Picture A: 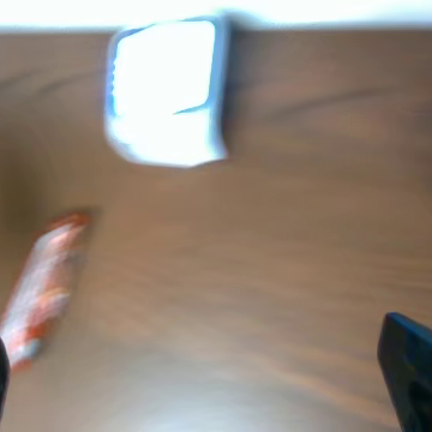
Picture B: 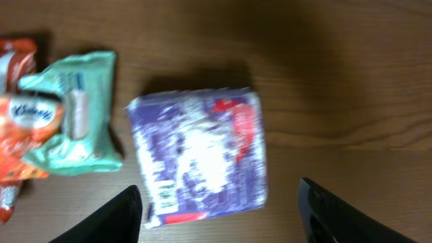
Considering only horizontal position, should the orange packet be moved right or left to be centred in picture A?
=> right
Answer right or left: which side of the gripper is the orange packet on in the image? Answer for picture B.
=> left
